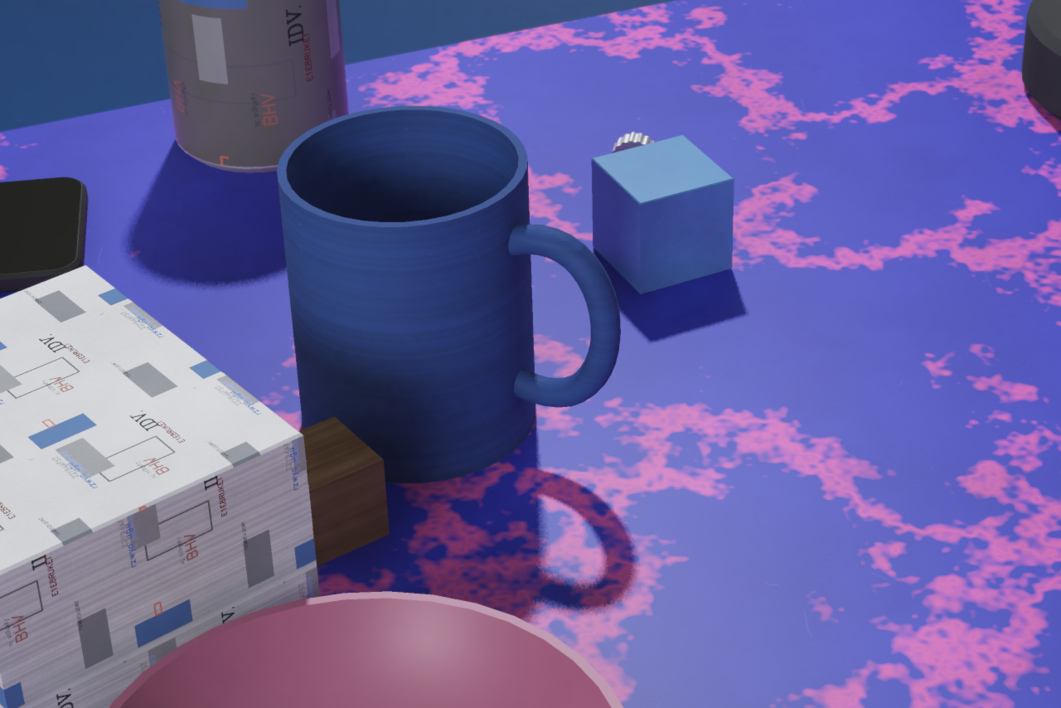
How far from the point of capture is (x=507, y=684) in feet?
2.171

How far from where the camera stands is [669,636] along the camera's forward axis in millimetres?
712

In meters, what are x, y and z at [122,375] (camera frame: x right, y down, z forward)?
(-0.122, 0.007, 0.695)

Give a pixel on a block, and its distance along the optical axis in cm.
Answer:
[662,214], 86.2 cm

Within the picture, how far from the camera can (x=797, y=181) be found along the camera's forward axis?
3.102 ft

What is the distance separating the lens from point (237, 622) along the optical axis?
26.22 inches

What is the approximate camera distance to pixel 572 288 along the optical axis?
882 mm

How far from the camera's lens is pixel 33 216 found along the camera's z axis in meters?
0.923

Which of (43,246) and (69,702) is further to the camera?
(43,246)

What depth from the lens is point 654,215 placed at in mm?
861

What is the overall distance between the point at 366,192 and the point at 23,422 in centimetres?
17.6

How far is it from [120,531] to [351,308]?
0.451ft

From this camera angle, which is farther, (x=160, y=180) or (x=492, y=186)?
(x=160, y=180)

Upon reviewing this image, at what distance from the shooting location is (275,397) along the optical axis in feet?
2.712

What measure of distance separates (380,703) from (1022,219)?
374 millimetres

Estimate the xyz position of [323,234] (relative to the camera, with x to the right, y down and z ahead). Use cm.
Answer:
(-6.6, -3.8, 73.7)

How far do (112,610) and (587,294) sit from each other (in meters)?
0.190

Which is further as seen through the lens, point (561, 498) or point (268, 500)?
point (561, 498)
